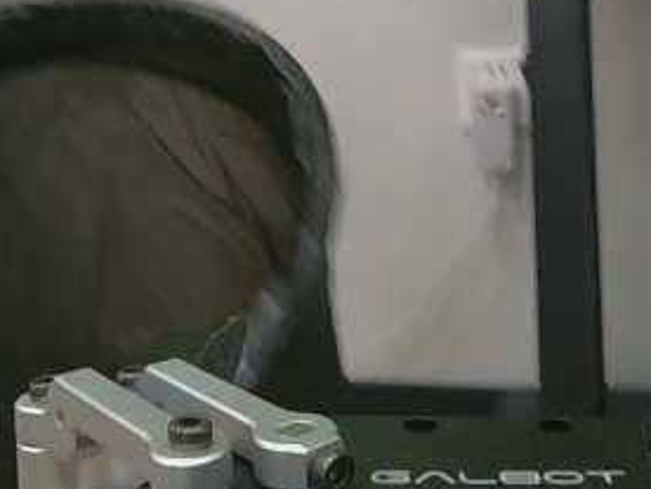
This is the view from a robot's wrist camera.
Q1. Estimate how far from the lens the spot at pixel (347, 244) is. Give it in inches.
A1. 41.5 in.

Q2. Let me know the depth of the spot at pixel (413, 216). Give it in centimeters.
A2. Roughly 102.0 cm from the viewpoint.

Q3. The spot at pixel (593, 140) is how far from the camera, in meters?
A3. Close to 0.667 m.

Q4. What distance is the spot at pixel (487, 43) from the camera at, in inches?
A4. Looks like 36.8 in.

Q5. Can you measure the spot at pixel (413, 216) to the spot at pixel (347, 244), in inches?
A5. It's about 3.3 in.

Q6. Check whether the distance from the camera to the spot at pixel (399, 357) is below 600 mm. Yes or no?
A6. No.

